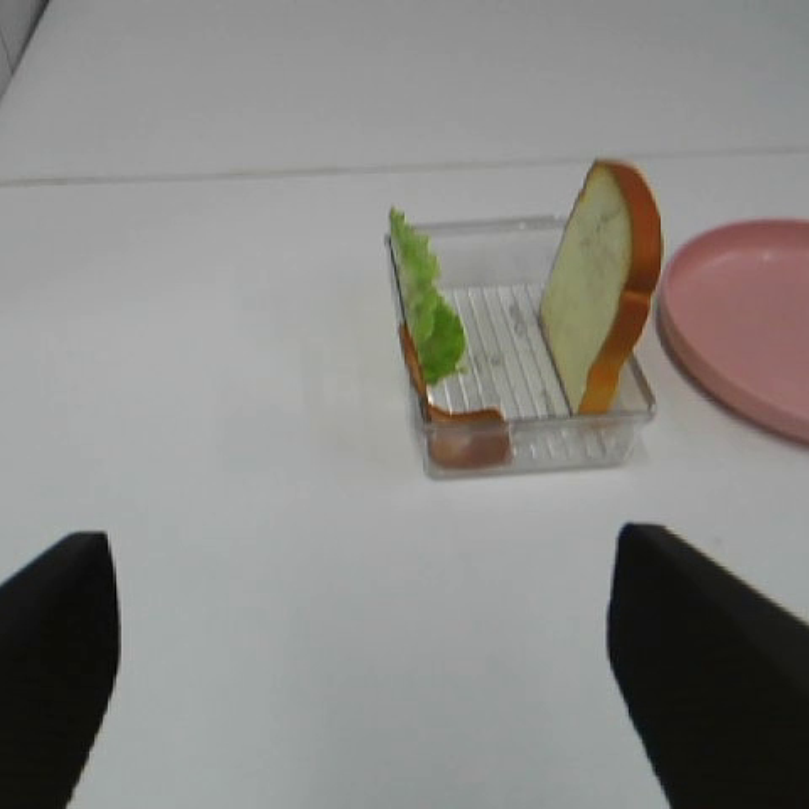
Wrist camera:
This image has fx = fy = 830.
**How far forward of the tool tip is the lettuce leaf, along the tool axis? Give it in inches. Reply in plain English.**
I'd say 15.7 inches.

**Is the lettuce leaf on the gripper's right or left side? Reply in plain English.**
I'm going with right.

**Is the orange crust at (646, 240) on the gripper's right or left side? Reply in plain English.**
My answer: right.

